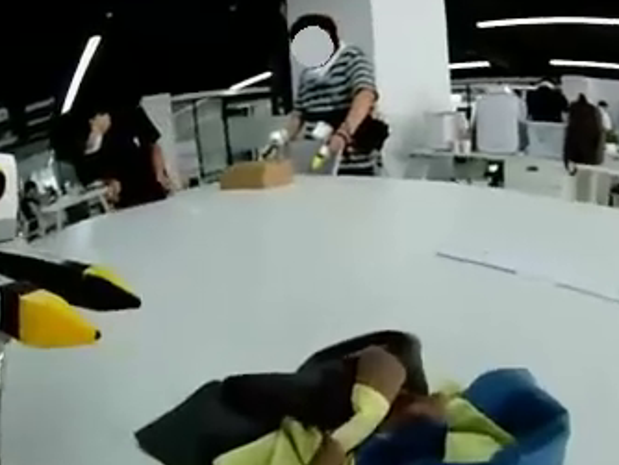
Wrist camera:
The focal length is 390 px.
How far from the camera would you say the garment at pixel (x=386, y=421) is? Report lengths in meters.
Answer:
0.16
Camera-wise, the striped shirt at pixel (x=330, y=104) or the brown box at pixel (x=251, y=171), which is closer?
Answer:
brown box
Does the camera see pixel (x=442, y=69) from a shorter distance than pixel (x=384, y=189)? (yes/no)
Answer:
no
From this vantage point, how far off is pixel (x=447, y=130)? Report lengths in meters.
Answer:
2.62
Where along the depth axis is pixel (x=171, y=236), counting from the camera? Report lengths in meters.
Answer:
0.89
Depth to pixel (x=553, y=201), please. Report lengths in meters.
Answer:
0.84
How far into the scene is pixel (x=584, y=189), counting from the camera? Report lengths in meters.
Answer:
2.14
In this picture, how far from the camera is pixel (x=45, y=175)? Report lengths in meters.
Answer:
4.89
